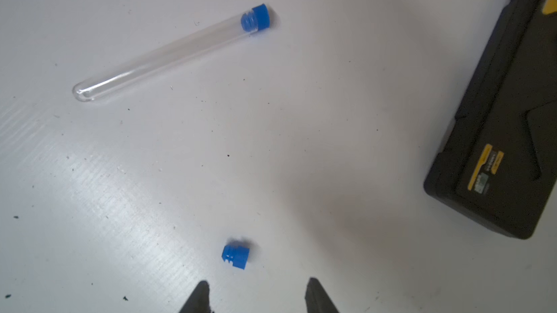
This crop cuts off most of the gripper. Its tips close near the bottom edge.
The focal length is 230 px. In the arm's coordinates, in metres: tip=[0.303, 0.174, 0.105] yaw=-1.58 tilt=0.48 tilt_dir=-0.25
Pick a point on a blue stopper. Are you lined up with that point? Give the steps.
Blue stopper: at (235, 252)
Spot straight below the gripper: (240, 228)
Gap right in the image: about -0.004 m
Gap up in the image: about -0.016 m
Image right, in the arm's axes = (cos(yaw), sin(yaw)) = (cos(-1.58), sin(-1.58)) = (-0.009, -1.000)
Image up, in the arm's axes = (-sin(yaw), cos(yaw)) = (1.000, -0.009)
Move = gap right * image right + gap up * image up = -0.004 * (-0.009, -1.000) + (-0.016) * (1.000, -0.009) = (-0.016, 0.004) m
Goal = tip + move = (0.303, 0.174) + (-0.016, 0.004) = (0.287, 0.178) m
Distance to move = sqrt((-0.016)^2 + 0.004^2) = 0.016 m
Lined up (within 0.02 m)? 0.016 < 0.02, so yes
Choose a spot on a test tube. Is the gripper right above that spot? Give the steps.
Test tube: at (251, 21)
Spot straight below the gripper: (240, 228)
Gap right in the image: about 0.007 m
Gap up in the image: about 0.161 m
Image right, in the arm's axes = (cos(yaw), sin(yaw)) = (cos(-1.58), sin(-1.58)) = (-0.009, -1.000)
Image up, in the arm's axes = (-sin(yaw), cos(yaw)) = (1.000, -0.009)
Move = gap right * image right + gap up * image up = 0.007 * (-0.009, -1.000) + 0.161 * (1.000, -0.009) = (0.161, -0.008) m
Goal = tip + move = (0.303, 0.174) + (0.161, -0.008) = (0.464, 0.166) m
Distance to move = sqrt(0.161^2 + (-0.008)^2) = 0.161 m
Lined up (within 0.02 m)? 0.161 >= 0.02, so no
